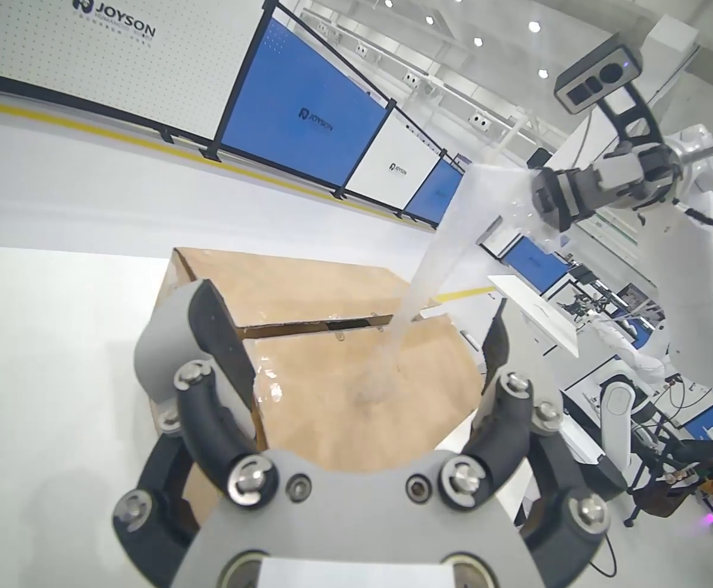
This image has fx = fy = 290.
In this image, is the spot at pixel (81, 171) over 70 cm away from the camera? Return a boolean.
True
